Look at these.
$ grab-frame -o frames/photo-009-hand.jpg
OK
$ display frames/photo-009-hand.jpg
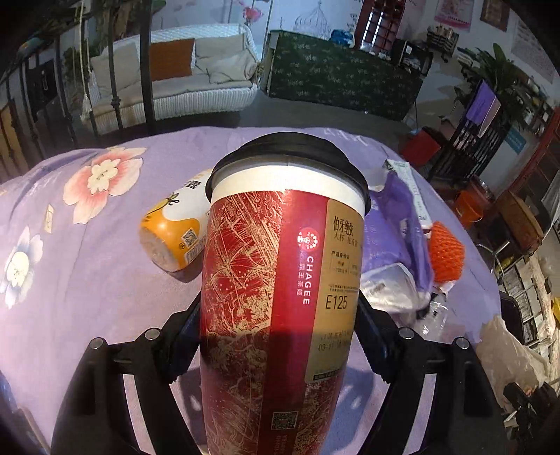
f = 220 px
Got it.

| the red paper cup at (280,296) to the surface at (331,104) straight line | 243.1 centimetres |
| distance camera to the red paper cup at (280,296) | 7.3 centimetres |
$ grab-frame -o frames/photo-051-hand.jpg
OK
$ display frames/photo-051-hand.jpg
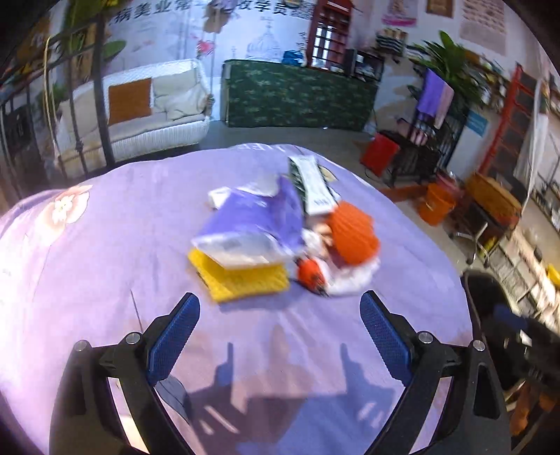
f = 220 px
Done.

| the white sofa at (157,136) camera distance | 99.8 centimetres |
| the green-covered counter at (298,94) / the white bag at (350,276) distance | 231.4 centimetres |
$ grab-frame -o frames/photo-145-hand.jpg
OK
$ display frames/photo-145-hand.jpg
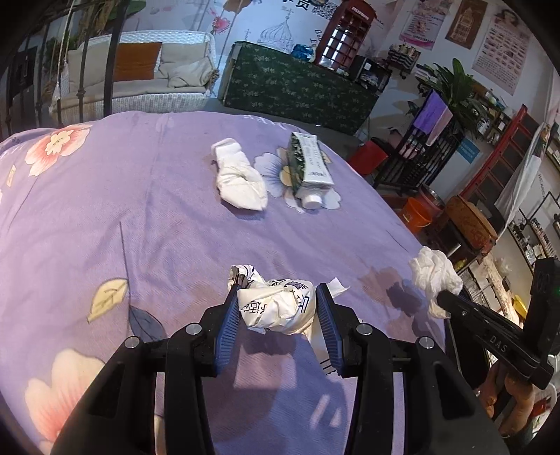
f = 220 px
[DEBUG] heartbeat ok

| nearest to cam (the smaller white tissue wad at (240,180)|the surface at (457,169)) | the smaller white tissue wad at (240,180) |
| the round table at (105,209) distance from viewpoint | 18.0 centimetres |
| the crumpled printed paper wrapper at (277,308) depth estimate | 10.2 centimetres |
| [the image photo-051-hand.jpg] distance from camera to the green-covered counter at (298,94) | 194.6 centimetres |
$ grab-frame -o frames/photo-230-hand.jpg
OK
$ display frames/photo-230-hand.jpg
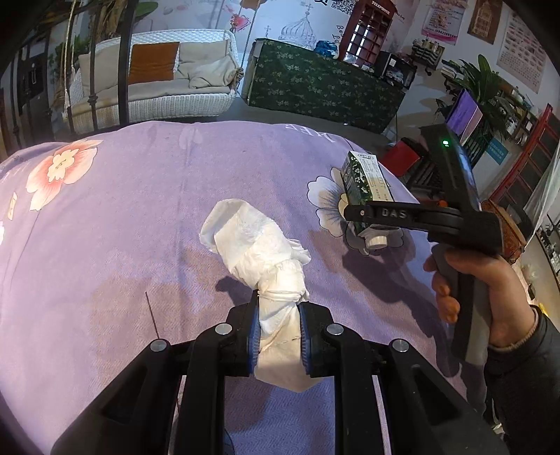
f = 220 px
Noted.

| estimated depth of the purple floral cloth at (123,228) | 17.3 centimetres |
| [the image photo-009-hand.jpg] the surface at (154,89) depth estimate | 89.8 centimetres |
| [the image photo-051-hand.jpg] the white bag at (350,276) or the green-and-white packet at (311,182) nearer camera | the white bag |
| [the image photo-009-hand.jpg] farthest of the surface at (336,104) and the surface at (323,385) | the surface at (336,104) |
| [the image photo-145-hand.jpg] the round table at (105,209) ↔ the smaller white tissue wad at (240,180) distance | 17.3 centimetres |
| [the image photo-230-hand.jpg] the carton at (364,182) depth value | 25.1 centimetres |
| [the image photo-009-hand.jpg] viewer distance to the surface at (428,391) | 13.7 centimetres |
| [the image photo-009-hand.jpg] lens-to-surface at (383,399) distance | 13.5 centimetres |
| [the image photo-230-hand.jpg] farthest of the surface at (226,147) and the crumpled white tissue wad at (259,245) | the surface at (226,147) |
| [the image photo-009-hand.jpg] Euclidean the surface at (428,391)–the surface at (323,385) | 17.7 centimetres |
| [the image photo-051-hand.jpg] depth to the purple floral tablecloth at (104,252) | 21.3 centimetres |
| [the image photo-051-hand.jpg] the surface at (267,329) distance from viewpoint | 18.9 centimetres |
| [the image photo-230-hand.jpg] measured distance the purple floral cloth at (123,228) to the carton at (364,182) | 28.1 centimetres |
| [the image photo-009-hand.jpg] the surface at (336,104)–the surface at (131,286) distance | 244.4 centimetres |
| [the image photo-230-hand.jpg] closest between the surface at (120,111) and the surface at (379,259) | the surface at (379,259) |
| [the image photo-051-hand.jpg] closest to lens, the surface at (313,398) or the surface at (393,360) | the surface at (393,360) |
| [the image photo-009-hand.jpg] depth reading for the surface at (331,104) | 196.5 centimetres |
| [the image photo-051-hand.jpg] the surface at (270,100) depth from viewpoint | 189.9 centimetres |
